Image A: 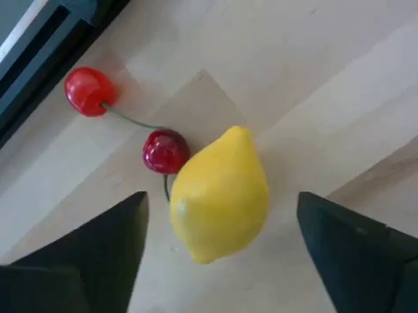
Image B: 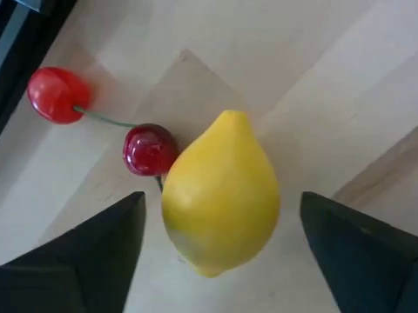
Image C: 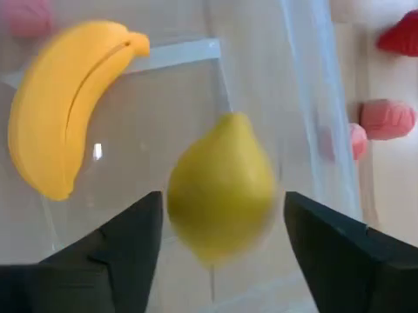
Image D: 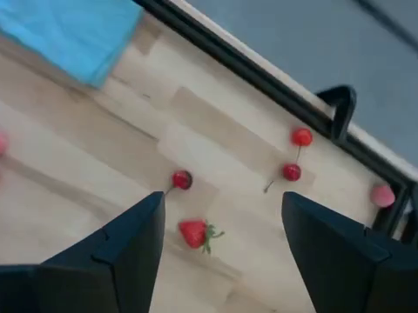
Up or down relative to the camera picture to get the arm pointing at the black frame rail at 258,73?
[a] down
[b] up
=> [b]
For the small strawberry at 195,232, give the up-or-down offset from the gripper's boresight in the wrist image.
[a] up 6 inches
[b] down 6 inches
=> [b]
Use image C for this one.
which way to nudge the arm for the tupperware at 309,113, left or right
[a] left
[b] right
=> [b]
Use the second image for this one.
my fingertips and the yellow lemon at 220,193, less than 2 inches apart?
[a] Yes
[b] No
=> [a]
